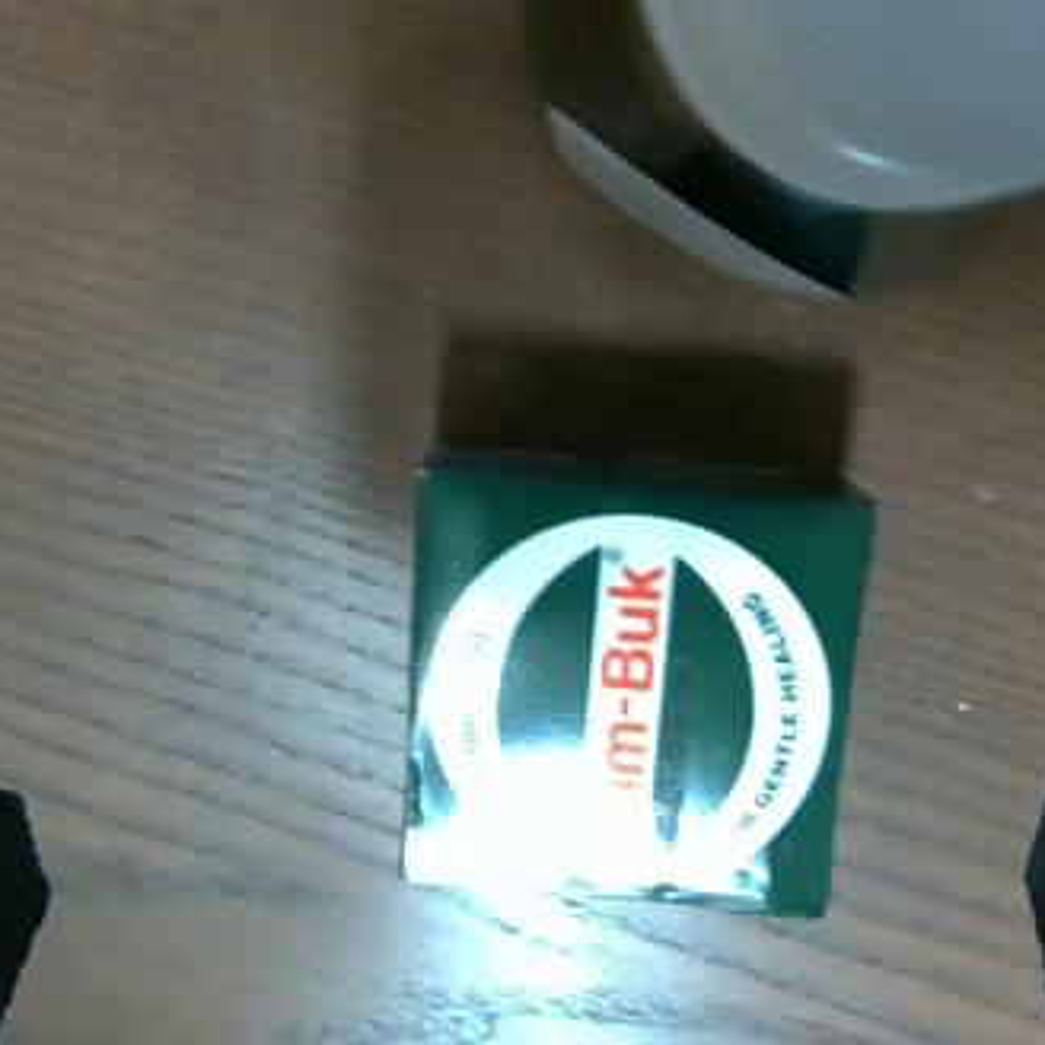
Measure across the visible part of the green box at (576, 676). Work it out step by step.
Actual span ≈ 5.9 cm
Endpoints: (412, 663), (847, 699)
Span in the image = √((847 - 412)² + (699 - 663)²) = 436 px
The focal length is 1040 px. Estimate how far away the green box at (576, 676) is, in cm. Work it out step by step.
Distance = focal length · actual span / span in the image = 1040 · 5.9 / 436 = 14.1 cm
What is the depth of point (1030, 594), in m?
0.162
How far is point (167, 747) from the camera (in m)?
0.179
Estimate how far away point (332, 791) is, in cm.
17.8
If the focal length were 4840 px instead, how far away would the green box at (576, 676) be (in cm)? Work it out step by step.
Distance = focal length · actual span / span in the image = 4840 · 5.9 / 436 = 65.5 cm
